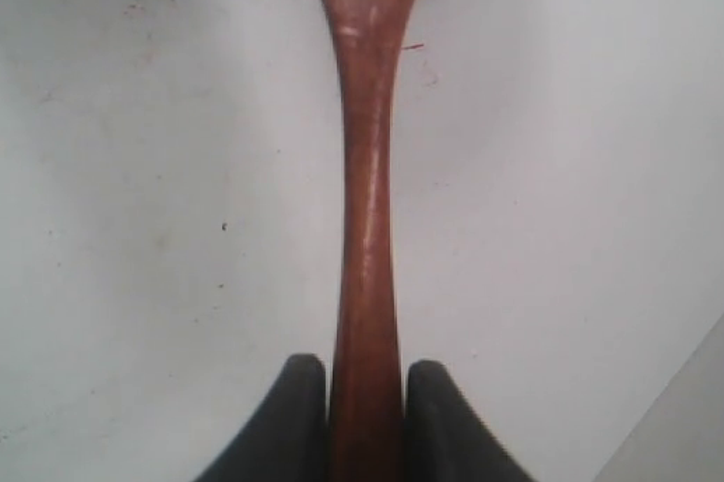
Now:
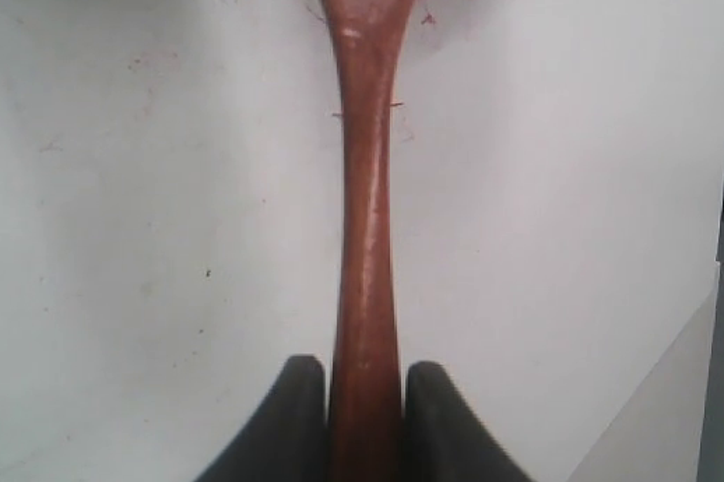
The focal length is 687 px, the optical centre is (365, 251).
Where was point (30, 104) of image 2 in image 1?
[24, 53]
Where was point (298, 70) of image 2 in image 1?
[306, 12]
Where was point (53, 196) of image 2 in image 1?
[56, 148]
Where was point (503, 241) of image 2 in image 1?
[542, 191]
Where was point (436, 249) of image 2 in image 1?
[468, 200]
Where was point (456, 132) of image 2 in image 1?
[484, 75]
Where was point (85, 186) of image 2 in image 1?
[89, 138]
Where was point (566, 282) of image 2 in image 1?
[614, 235]
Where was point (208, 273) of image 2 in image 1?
[224, 226]
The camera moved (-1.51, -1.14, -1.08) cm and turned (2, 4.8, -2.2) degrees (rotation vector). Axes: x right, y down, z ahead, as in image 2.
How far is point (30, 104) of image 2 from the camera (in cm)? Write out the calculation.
Same point in image 1: (24, 53)
Lens distortion: small
With the camera's turn undone = (24, 53) rotated by (-2, -4.8, 2.2) degrees = (-39, 56)
Parallax in x = -39 - 30 = -69 px
Pixels from centre = -39 - 365 = -404 px
Depth = (focal length * move right - pixels from centre * move ahead) / parallax = (687 * (-1.51) - (-404) * (-1.08)) / (-69) = (-1037.37 - 436.32) / (-69) = -1473.69 / (-69) = 21.4 cm
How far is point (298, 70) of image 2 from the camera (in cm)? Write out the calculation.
Same point in image 1: (306, 12)
Lens distortion: small
With the camera's turn undone = (306, 12) rotated by (-2, -4.8, 2.2) degrees = (257, 33)
Parallax in x = 257 - 298 = -41 px
Pixels from centre = 257 - 365 = -108 px
Depth = (focal length * move right - pixels from centre * move ahead) / parallax = (687 * (-1.51) - (-108) * (-1.08)) / (-41) = (-1037.37 - 116.64) / (-41) = -1154.01 / (-41) = 28.1 cm
